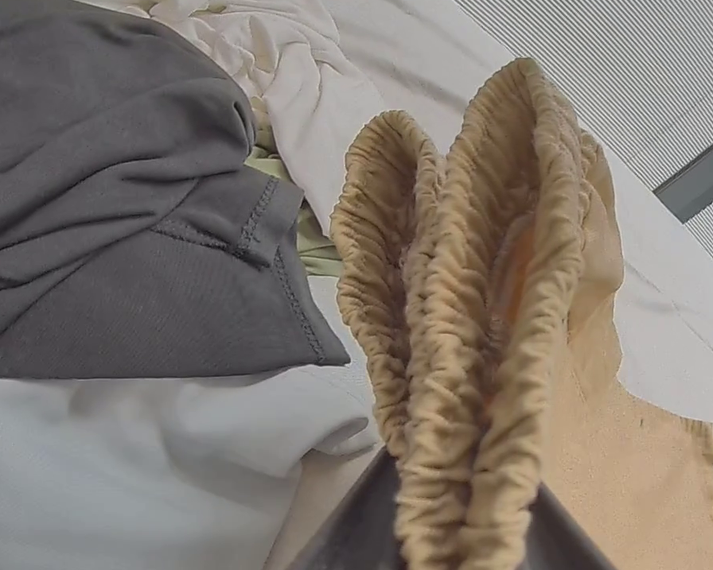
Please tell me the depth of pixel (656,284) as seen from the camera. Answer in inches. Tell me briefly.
Roughly 20.7 in from the viewpoint.
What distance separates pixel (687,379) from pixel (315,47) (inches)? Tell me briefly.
Roughly 22.3 in.
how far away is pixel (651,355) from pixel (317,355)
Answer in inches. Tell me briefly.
My estimate is 16.2 in.
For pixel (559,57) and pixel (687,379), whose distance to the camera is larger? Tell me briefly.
That's pixel (559,57).
